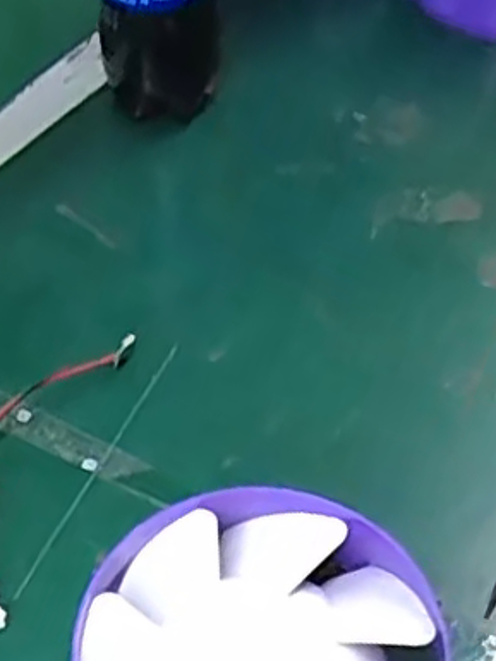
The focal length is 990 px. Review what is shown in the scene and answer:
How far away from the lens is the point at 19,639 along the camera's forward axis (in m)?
0.34

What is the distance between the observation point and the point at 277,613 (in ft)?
1.04

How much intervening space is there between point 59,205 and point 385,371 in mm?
185

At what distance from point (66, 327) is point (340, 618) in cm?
20.0

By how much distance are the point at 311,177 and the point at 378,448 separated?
0.18 meters

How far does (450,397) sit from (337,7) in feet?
1.03

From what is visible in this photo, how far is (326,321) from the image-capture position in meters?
0.45

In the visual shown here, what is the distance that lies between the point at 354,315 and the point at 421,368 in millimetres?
40

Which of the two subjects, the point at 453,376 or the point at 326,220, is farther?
the point at 326,220

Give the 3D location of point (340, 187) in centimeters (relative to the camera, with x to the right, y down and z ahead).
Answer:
(4.7, -7.2, 52.0)

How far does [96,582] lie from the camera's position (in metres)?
0.31

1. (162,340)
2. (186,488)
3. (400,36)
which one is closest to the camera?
(186,488)

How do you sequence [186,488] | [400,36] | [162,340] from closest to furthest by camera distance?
[186,488] → [162,340] → [400,36]

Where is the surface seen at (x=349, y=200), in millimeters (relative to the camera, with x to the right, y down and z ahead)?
(51, -65, 514)

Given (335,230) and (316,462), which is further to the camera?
(335,230)

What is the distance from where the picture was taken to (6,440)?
398mm

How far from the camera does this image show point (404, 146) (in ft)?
1.79

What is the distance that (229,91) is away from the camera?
1.837 feet

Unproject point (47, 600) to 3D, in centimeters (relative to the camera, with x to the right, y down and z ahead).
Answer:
(-7.4, 9.9, 35.5)

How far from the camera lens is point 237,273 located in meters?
0.47

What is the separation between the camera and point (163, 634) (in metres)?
0.30

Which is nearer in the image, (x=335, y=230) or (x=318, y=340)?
(x=318, y=340)

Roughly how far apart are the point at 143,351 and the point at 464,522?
154 millimetres
